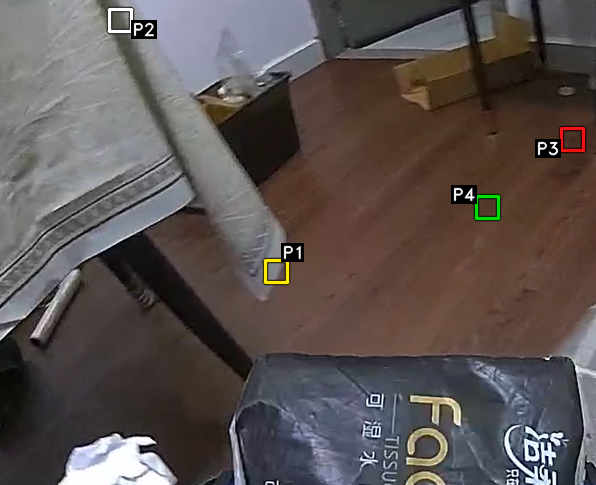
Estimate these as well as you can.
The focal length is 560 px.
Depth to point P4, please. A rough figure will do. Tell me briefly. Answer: Roughly 4 ft.
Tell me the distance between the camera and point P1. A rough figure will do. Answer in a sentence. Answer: It's about 2 ft away.
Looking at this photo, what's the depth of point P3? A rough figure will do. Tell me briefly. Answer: Around 4 ft.
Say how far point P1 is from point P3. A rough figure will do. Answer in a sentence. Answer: My estimate is 3 ft.
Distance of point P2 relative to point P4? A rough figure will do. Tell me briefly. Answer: About 3 ft, straight-line.
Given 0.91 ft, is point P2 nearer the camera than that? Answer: no
